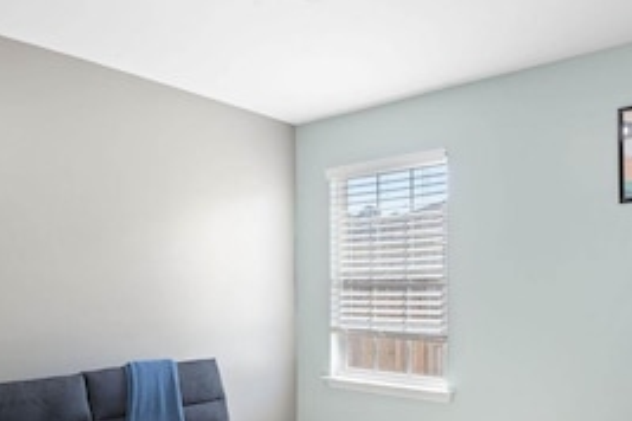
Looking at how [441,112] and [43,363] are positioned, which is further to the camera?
[441,112]

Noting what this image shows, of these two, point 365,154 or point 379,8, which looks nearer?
point 379,8

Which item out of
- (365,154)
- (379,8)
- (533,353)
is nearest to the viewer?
(379,8)

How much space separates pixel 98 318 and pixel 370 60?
209 cm

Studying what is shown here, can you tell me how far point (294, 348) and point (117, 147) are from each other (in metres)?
2.04

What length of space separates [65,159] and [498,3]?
89.4 inches

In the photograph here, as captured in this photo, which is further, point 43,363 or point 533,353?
point 533,353

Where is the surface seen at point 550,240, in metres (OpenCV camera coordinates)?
(1.28, 0.19, 3.70)

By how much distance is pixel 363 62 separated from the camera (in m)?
3.71

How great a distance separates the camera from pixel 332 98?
434 centimetres

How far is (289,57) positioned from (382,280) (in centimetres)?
163

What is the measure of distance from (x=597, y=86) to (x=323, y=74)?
147 cm

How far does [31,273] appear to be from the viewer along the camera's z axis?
3.15 m

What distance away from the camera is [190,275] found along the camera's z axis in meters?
3.98

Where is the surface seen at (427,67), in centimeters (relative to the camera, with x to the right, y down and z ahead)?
(61, -79, 383)

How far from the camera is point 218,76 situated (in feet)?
12.7

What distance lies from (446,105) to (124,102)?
198 centimetres

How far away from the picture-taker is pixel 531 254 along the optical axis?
3.75 metres

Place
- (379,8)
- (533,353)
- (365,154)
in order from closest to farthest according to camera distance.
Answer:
(379,8)
(533,353)
(365,154)

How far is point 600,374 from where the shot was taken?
3.46 m

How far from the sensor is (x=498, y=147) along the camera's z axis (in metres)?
3.94

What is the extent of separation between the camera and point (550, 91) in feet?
12.4

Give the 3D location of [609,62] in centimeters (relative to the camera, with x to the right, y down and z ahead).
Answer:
(150, -74, 362)
